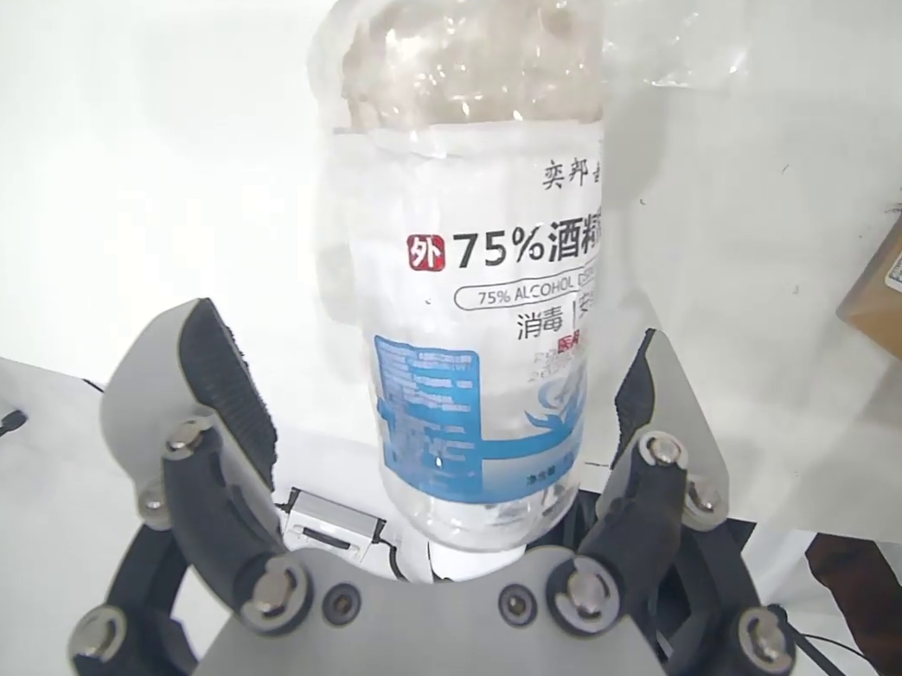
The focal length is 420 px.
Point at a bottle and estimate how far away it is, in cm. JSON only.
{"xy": [455, 63], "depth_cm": 6.8}
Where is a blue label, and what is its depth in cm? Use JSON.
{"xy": [436, 447], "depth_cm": 10.1}
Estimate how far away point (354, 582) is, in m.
0.061
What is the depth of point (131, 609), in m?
0.067
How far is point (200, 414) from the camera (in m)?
0.090
